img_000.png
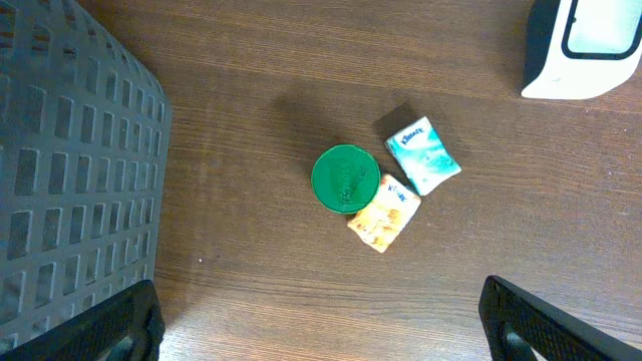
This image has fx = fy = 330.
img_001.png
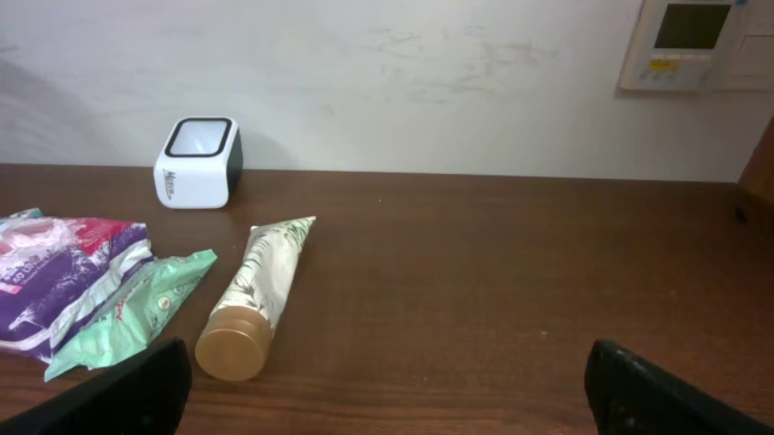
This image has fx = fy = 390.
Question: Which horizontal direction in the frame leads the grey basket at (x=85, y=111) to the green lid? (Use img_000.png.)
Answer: Right

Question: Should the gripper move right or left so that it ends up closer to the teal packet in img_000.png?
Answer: Right

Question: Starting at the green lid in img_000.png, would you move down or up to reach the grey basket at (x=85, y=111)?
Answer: Up

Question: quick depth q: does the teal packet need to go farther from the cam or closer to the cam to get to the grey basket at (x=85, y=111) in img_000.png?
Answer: Closer

